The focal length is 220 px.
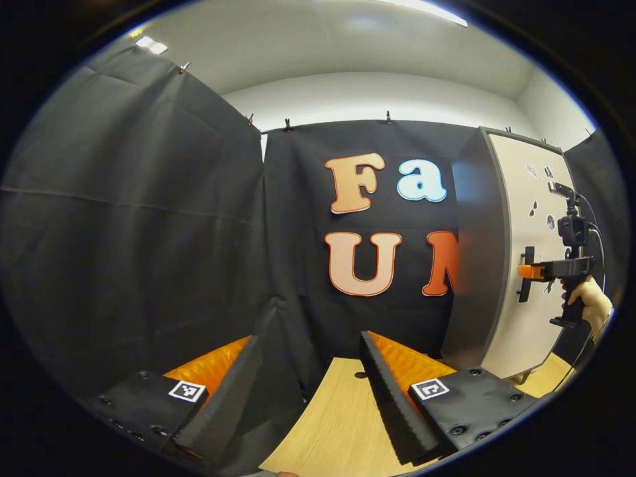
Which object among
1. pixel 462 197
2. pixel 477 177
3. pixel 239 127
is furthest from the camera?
pixel 239 127

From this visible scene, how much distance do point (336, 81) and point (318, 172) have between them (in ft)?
2.759

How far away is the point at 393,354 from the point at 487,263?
0.563m

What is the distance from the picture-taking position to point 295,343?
95.8cm

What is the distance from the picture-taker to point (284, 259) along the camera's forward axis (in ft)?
3.178

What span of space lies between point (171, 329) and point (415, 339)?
3.178ft

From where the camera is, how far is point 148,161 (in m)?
0.378

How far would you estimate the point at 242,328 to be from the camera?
0.707 m

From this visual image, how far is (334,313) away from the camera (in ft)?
3.186

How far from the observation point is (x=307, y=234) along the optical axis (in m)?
1.011

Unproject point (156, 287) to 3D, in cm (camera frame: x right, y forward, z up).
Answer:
(-39.9, 40.1, -13.7)

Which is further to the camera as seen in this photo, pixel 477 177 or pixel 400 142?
pixel 400 142

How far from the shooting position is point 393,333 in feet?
2.797

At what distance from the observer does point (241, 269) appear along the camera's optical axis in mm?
771

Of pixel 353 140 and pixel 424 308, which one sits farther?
pixel 353 140

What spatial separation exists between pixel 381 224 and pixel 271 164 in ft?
2.127

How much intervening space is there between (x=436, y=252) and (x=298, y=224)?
66.0cm

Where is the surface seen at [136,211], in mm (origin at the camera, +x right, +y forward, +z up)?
(-426, 359, 74)

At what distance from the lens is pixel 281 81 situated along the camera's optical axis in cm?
113.1

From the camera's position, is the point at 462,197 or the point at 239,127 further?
the point at 239,127

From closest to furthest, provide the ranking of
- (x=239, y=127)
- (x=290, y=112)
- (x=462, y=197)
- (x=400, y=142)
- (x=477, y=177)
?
(x=477, y=177) < (x=462, y=197) < (x=239, y=127) < (x=400, y=142) < (x=290, y=112)

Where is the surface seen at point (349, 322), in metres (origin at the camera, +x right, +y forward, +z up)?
(0.155, 0.940, -0.457)

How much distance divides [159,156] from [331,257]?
2.661 feet
